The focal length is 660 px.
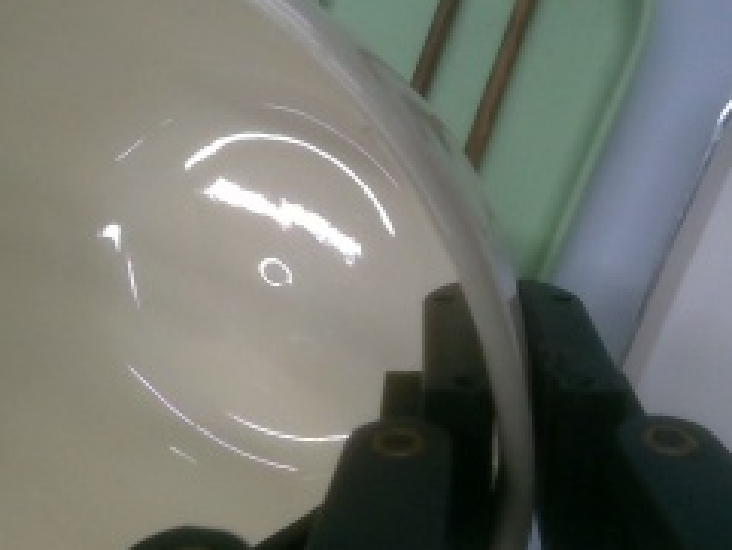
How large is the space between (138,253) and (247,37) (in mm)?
78

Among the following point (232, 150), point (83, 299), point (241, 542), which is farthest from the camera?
point (83, 299)

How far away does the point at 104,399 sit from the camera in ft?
0.576

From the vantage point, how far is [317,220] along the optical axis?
0.151 metres

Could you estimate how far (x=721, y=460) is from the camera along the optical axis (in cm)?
6.2

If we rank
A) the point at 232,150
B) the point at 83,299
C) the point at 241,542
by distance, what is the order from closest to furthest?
the point at 241,542 → the point at 232,150 → the point at 83,299

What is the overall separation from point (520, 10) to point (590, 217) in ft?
0.195

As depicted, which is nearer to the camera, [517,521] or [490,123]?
[517,521]

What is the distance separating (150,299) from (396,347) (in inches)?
2.55

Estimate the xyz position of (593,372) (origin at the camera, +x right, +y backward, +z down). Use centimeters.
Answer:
(2.7, -7.5, 1.1)

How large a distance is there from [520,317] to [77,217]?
122 millimetres

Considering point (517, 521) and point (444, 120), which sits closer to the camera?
point (517, 521)

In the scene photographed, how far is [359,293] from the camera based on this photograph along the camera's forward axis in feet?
0.496

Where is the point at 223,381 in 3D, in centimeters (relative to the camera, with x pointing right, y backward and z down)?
(-3.6, -17.3, 2.7)

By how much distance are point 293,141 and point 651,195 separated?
0.097 meters

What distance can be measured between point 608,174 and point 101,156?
12.8cm

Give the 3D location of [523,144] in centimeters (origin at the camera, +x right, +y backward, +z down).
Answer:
(4.5, -18.3, -3.7)

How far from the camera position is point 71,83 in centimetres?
13.7

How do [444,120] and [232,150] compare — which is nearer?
[232,150]

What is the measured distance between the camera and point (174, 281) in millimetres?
170

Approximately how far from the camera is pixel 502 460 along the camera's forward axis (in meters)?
0.078

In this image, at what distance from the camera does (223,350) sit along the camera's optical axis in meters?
0.171

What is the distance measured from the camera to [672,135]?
0.169 m
